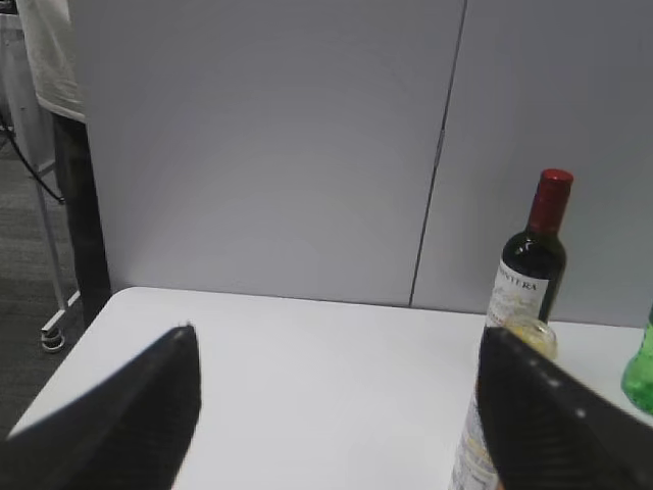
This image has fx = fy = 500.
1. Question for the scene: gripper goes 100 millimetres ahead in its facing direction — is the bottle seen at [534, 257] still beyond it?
yes
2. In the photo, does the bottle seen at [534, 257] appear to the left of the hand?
no
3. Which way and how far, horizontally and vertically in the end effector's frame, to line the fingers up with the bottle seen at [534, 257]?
134 millimetres right; 62 millimetres down
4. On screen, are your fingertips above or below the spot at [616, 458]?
above
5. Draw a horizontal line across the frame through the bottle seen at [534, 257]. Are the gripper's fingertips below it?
yes
